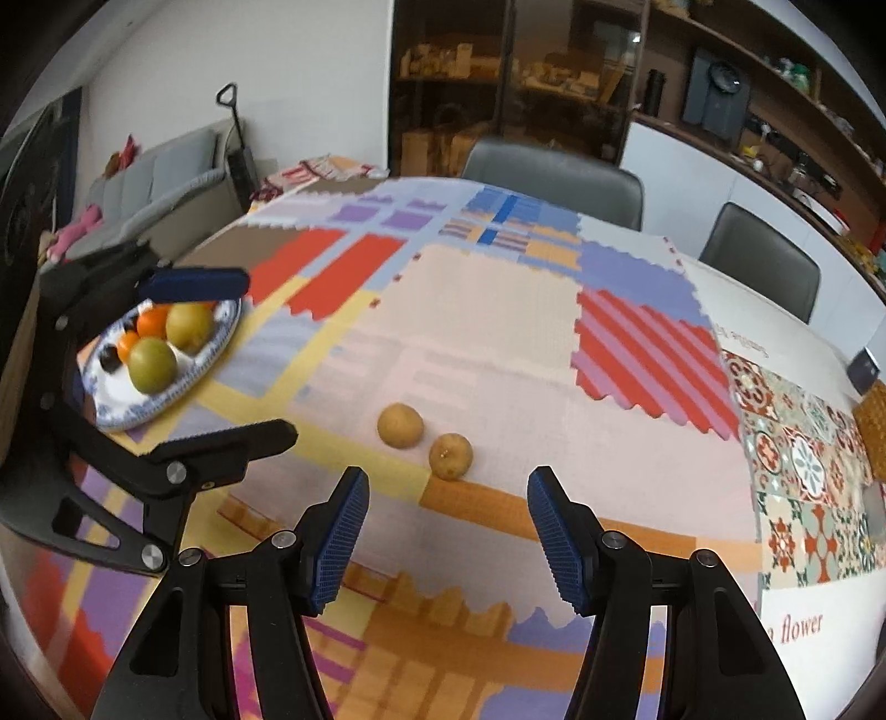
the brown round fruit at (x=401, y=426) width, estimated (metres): 0.029
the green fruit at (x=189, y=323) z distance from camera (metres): 0.228
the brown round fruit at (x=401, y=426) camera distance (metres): 0.201
